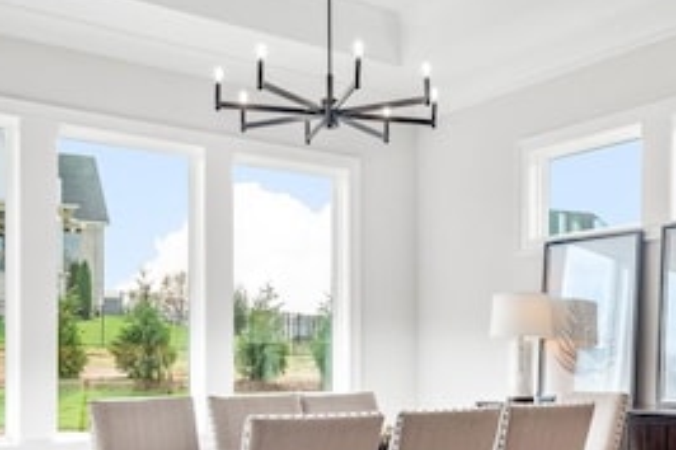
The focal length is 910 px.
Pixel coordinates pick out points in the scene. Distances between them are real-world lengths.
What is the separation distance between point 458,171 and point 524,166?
64 centimetres

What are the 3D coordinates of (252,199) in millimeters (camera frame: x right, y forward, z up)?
(-538, 6022, 146)

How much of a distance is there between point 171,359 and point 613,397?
2798mm

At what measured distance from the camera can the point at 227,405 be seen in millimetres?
4185

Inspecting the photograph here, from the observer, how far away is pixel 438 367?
20.3ft

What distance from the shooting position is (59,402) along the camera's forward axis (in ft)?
16.7

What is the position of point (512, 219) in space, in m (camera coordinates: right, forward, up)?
(1.10, 5.73, 0.02)

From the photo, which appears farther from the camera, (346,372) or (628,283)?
(346,372)

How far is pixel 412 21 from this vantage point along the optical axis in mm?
5539

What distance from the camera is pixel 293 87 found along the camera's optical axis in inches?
234

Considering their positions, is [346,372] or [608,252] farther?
[346,372]

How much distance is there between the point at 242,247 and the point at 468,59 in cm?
182

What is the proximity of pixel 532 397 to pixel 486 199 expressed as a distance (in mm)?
1469

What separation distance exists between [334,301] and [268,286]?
20.6 inches

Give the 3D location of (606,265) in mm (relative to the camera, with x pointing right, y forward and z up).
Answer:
(1487, 4976, -227)

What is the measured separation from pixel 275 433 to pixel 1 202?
10.3 feet

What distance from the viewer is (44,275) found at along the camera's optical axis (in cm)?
508

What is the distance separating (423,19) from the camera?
215 inches

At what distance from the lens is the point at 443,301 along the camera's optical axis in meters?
6.20

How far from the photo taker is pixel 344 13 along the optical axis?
5.40m
